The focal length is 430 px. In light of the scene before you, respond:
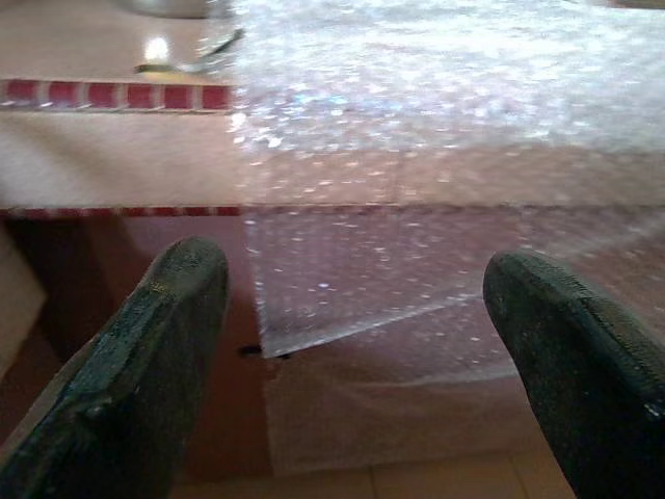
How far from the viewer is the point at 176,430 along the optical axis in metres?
0.070

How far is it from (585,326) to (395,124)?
177 mm

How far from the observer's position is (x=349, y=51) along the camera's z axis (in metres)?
0.244

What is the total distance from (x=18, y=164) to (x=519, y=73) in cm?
30.4

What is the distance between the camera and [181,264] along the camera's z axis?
3.32 inches

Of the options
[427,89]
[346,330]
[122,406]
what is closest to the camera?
[122,406]

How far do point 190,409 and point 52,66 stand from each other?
26.1 centimetres

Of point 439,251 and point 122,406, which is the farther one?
point 439,251

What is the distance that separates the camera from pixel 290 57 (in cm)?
23.6

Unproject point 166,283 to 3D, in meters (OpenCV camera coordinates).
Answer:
(-0.030, 0.006, 0.075)

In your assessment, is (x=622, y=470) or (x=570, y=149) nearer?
(x=622, y=470)

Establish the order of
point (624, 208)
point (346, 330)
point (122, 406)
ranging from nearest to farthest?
point (122, 406) → point (624, 208) → point (346, 330)

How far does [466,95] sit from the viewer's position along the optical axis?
0.233 meters

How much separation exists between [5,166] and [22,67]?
5.9 centimetres

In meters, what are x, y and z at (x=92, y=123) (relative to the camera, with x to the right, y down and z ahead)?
(-0.137, -0.072, 0.236)

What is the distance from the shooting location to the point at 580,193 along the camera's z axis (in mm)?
263

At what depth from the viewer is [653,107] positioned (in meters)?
0.247

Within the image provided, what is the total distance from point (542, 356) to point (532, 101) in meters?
0.204

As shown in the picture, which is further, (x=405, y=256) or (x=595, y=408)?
(x=405, y=256)

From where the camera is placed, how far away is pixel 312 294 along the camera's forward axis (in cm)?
32.6

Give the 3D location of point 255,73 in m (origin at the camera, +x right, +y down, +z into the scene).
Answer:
(-0.044, -0.096, 0.228)

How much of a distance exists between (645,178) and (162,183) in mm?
302

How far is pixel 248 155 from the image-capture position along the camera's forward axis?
233mm
